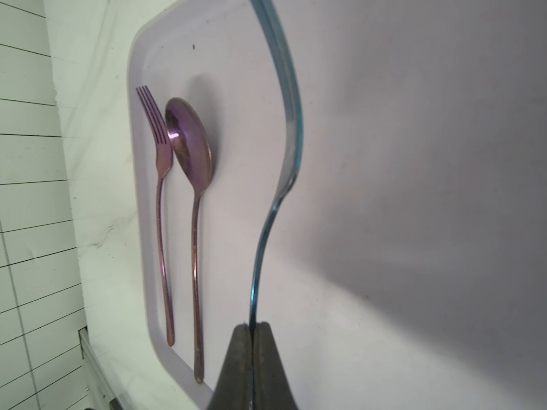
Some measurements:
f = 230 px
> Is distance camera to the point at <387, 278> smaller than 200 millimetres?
yes
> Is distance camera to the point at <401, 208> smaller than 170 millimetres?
yes
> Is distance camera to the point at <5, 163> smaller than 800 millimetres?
yes
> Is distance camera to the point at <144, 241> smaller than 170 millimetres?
no
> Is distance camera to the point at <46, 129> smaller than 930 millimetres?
yes
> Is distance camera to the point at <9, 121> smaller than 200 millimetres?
no
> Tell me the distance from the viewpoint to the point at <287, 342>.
Approximately 130 millimetres.
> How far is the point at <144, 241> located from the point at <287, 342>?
They're about 157 millimetres apart.
